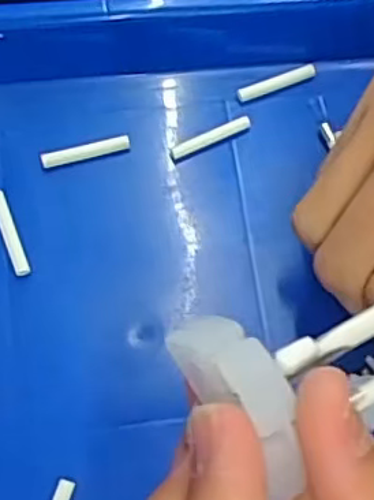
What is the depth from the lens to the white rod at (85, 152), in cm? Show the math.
Edge pixels: (41, 162), (130, 142)
Real span parallel to the image plane ≈ 3.5 cm
Span in the image = √((130 − 41)² + (162 − 142)²) = 91 px
Focal length ≈ 780 px
Depth = focal length × real span / span in the image = 780 × 3.5 / 91 = 30.0 cm
